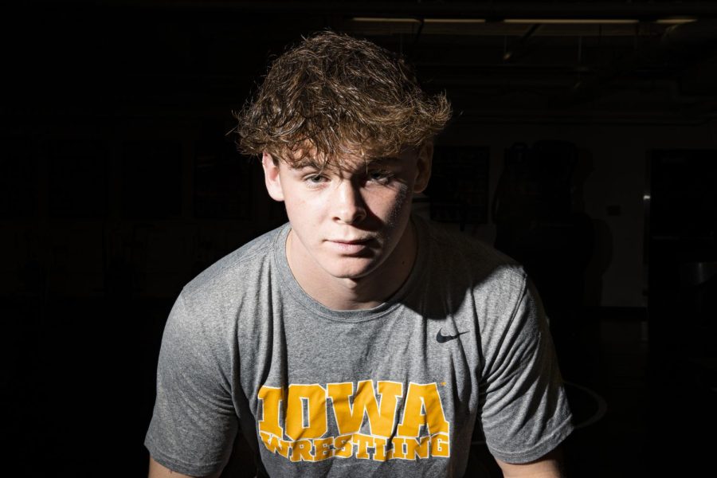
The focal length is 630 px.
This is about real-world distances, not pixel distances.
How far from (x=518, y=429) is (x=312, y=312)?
0.38m

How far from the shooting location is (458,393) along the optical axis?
100 centimetres

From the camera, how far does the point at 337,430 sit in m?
1.01

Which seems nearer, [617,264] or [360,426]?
[360,426]

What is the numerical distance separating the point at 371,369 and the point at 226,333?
0.23 m

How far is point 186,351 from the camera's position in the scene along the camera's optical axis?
98cm

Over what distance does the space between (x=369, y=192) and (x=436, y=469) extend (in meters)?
0.49

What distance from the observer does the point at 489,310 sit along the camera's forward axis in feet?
3.25

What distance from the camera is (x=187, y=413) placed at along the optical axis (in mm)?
1019

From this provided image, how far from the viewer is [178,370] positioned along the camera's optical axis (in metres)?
1.00

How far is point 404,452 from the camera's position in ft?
3.31

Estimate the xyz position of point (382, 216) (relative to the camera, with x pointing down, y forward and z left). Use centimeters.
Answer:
(-3, 86, -3)

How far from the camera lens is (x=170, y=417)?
1.03 m

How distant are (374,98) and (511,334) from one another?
42 centimetres

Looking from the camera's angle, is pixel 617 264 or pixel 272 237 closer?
pixel 272 237

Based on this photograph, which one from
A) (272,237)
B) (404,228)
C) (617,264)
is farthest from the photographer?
(617,264)

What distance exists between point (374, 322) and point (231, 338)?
0.72 feet

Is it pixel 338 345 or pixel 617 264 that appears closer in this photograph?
pixel 338 345

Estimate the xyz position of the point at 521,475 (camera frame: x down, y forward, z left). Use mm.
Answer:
(391, 1049, -269)

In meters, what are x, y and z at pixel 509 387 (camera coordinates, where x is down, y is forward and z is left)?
(0.24, 1.00, -0.24)

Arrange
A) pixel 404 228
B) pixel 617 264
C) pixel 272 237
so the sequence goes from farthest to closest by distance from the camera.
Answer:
pixel 617 264 → pixel 272 237 → pixel 404 228

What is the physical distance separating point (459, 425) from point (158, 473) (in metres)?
0.50

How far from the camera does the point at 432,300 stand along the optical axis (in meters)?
1.01
